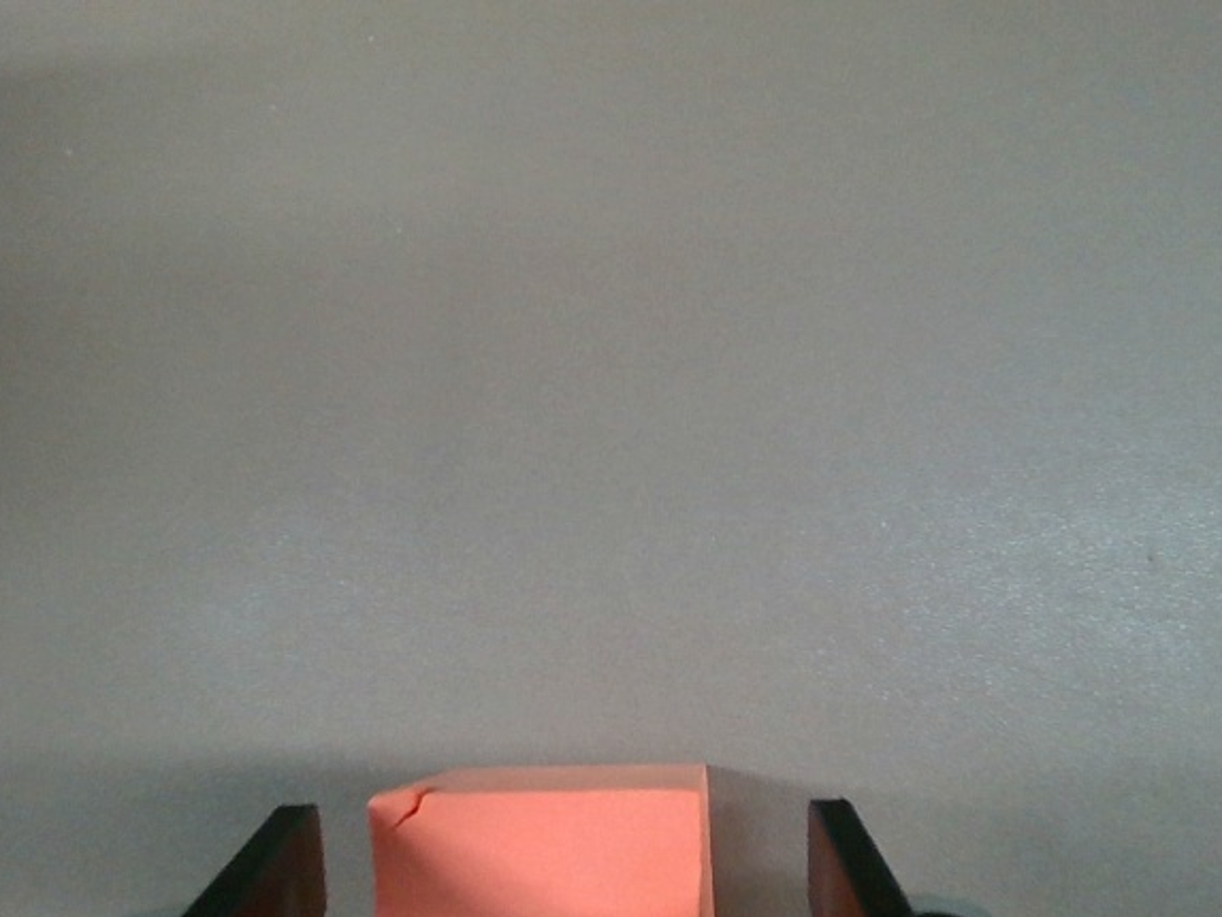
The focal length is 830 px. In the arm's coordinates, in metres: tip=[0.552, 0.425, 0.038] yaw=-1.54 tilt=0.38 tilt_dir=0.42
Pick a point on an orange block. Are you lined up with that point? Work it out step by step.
Orange block: at (542, 894)
Where the gripper would land: (566, 815)
Error right in the picture ≈ 0.001 m
Error up in the picture ≈ -0.010 m
Picture right, in the arm's axes = (cos(yaw), sin(yaw)) = (cos(-1.54), sin(-1.54)) = (0.031, -1.000)
Picture up, in the arm's axes = (-sin(yaw), cos(yaw)) = (1.000, 0.031)
Move = error right · picture right + error up · picture up = 0.001 · (0.031, -1.000) + (-0.010) · (1.000, 0.031) = (-0.010, -0.001) m
New position = tip + move = (0.552, 0.425) + (-0.010, -0.001) = (0.542, 0.424) m
Distance to move = √((-0.010)² + (-0.001)²) = 0.010 m
Lined up (within 0.02 m)? 0.010 < 0.02, so yes
